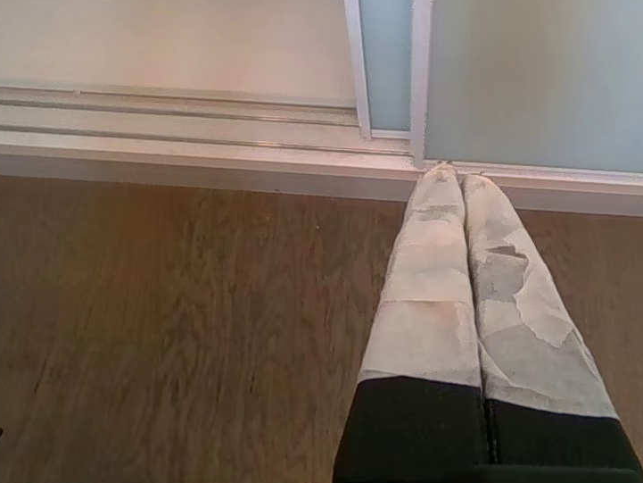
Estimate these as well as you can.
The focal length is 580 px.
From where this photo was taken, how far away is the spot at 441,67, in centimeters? ~55.1 cm
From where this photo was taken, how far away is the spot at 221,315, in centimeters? ~74.5 cm
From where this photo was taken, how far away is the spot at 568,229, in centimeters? ~73.0 cm
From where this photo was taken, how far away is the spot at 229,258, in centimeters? ~77.5 cm
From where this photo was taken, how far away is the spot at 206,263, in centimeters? ~77.5 cm
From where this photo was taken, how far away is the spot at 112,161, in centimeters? ~80.1 cm
